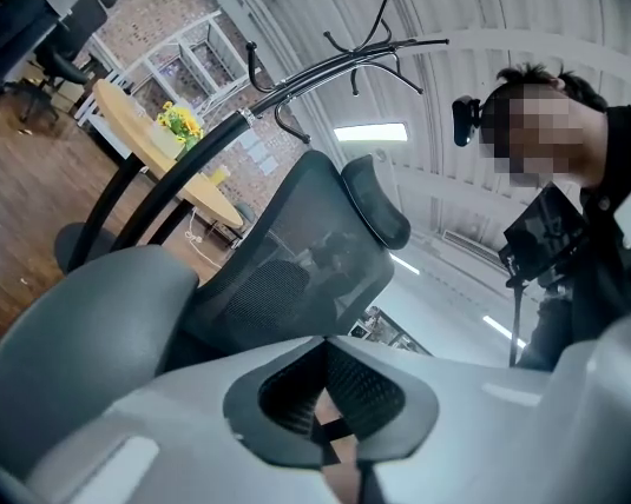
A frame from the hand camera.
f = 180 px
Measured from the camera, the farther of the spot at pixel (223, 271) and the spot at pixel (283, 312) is the spot at pixel (283, 312).
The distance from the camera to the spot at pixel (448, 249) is 2537 mm.
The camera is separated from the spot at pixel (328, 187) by 432 mm.
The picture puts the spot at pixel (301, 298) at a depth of 433 mm.
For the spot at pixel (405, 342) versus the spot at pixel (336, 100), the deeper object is the spot at pixel (405, 342).
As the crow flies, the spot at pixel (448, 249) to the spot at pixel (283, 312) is 3121 mm.
